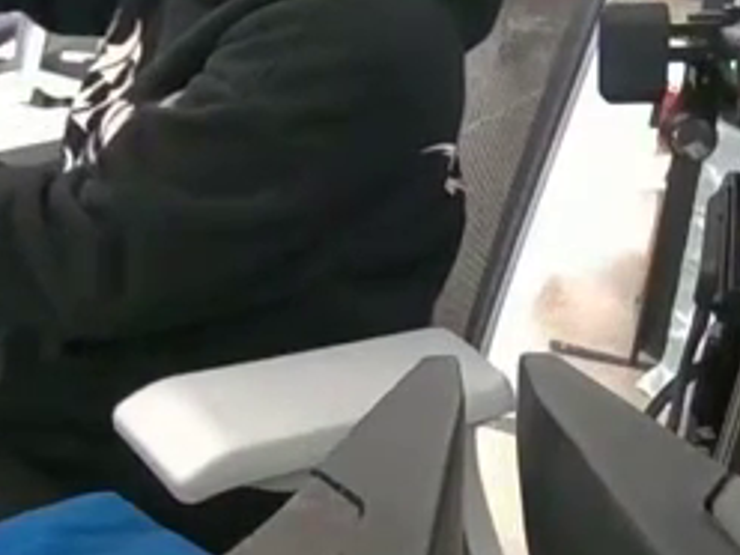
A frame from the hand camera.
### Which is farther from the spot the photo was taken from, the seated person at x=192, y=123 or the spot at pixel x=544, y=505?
seated person at x=192, y=123

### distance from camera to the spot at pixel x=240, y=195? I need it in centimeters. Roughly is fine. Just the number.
49

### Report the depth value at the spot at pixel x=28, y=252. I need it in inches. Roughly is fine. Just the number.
20

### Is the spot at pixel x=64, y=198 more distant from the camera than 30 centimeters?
yes

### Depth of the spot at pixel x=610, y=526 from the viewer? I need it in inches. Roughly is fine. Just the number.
3

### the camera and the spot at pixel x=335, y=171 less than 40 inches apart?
yes

